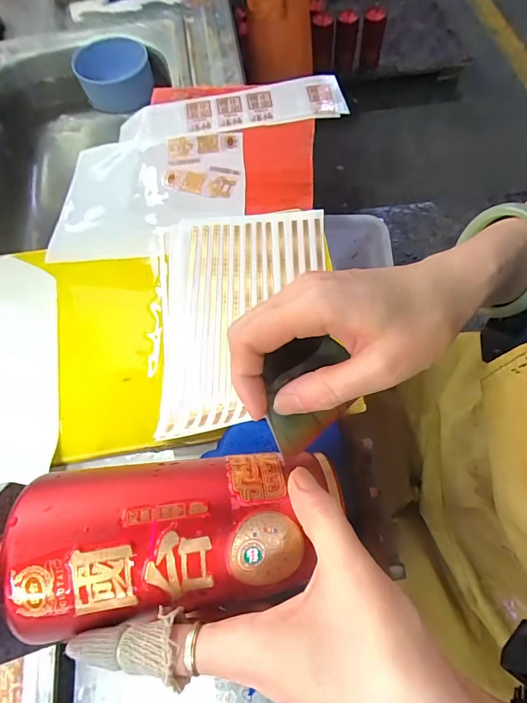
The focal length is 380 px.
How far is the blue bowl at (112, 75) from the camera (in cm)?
59.3
